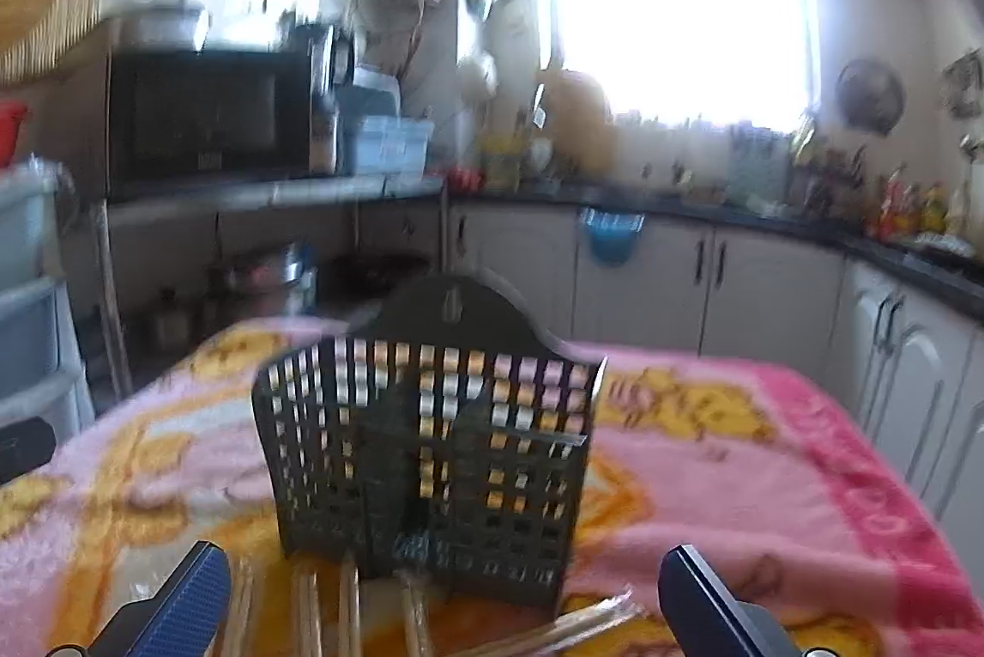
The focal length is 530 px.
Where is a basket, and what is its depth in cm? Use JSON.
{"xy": [424, 438], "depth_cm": 24.8}
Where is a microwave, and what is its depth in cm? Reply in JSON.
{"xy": [147, 112], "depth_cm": 67.8}
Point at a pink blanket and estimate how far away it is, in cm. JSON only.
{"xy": [739, 461], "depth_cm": 40.4}
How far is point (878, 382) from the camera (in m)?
0.871
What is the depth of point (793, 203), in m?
1.503
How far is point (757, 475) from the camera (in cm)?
38.1
